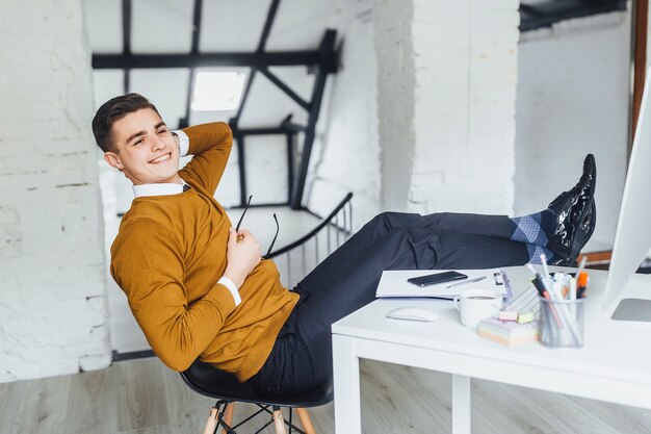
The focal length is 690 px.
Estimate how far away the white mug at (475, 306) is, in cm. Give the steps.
Opposite edges: (454, 303), (503, 303)
Actual size parallel to the image plane ≈ 9.1 cm
Apparent size = 503 − 454 = 49 px
Distance from the camera = focal length × actual size ÷ apparent size = 690 × 9.1 ÷ 49 = 128.1 cm
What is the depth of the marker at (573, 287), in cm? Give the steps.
Opposite edges: (572, 277), (572, 300)
Actual size parallel to the image plane ≈ 3.7 cm
Apparent size = 300 − 277 = 23 px
Distance from the camera = focal length × actual size ÷ apparent size = 690 × 3.7 ÷ 23 = 111.0 cm
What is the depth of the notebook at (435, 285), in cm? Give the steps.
Opposite edges: (378, 283), (509, 283)
Actual size parallel to the image plane ≈ 29.7 cm
Apparent size = 509 − 378 = 131 px
Distance from the camera = focal length × actual size ÷ apparent size = 690 × 29.7 ÷ 131 = 156.4 cm
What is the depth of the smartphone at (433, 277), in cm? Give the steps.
Opposite edges: (411, 283), (464, 274)
Actual size parallel to the image plane ≈ 12.6 cm
Apparent size = √((464 − 411)² + (283 − 274)²) = 54 px
Distance from the camera = focal length × actual size ÷ apparent size = 690 × 12.6 ÷ 54 = 161.0 cm
